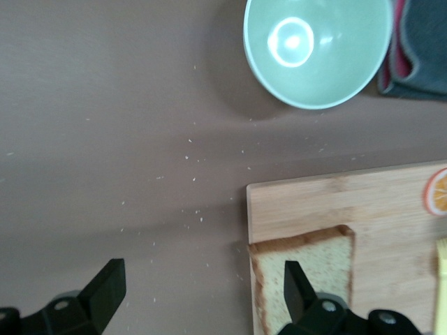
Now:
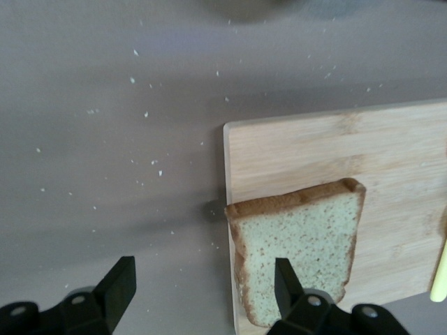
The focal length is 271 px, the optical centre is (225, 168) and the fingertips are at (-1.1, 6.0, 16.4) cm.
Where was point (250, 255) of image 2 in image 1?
[267, 283]
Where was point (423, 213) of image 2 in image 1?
[413, 255]
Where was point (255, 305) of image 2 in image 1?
[271, 327]
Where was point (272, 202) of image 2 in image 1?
[282, 242]
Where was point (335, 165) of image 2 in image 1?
[331, 214]
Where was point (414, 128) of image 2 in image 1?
[392, 187]
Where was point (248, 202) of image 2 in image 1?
[264, 242]
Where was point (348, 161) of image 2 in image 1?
[341, 212]
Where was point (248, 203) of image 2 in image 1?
[264, 243]
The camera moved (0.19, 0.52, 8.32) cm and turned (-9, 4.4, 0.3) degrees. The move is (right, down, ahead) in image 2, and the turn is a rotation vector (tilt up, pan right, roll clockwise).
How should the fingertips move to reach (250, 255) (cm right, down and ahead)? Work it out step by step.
In image 1: (267, 283)
Lens distortion: small
With the camera's turn undone = (267, 283) rotated by (9, -4.4, -0.3) degrees = (245, 235)
Shift in y = 235 - 255 = -20 px
Pixels from centre = 235 - 168 = 67 px
Depth = (focal length * move down - pixels from centre * move ahead) / shift = (271 * 0.52 - 67 * 8.32) / (-20) = (140.92 - 557.44) / (-20) = -416.52 / (-20) = 20.8 cm
Right of the camera = (x - centre x) * depth / focal length = (250 - 225) * 20.8 / 271 = 1.9 cm
Down from the camera = (y - centre y) * depth / focal length = (255 - 168) * 20.8 / 271 = 6.7 cm
From the fingertips = (right, down, depth) - fingertips = (1.9, 6.7, 20.8) - (-1.1, 6.0, 16.4) = (3.0, 0.7, 4.4) cm
Between the fingers? no
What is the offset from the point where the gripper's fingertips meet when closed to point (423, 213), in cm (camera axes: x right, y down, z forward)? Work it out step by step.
In image 1: (413, 255)
Lens distortion: small
With the camera's turn undone = (413, 255) rotated by (9, -4.4, -0.3) degrees = (378, 206)
Shift in x = 378 - 423 = -45 px
Pixels from centre = 378 - 225 = 153 px
Depth = (focal length * move right - pixels from centre * move ahead) / shift = (271 * 0.19 - 153 * 8.32) / (-45) = (51.49 - 1272.96) / (-45) = -1221.47 / (-45) = 27.1 cm
Right of the camera ~ 20.1 cm
Down from the camera ~ 4.5 cm
From the fingertips = (right, down, depth) - fingertips = (20.1, 4.5, 27.1) - (-1.1, 6.0, 16.4) = (21.2, -1.5, 10.7) cm
Between the fingers? no
